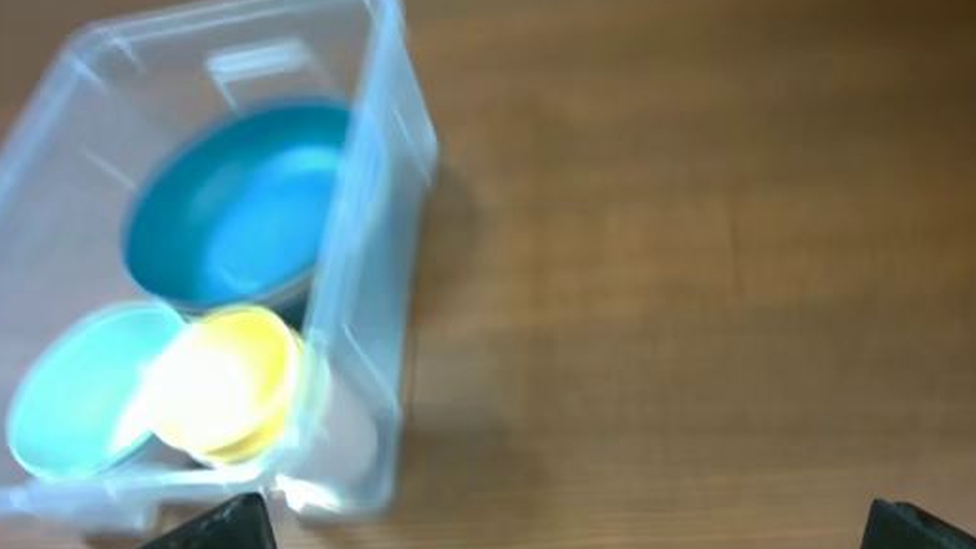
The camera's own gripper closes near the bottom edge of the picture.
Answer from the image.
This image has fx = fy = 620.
Relative to my fingertips, how far to the side is the yellow cup?
Answer: 180mm left, approximately.
How much farther forward along the gripper's axis is the yellow cup than the fingertips?
Answer: Roughly 182mm ahead of the tips.
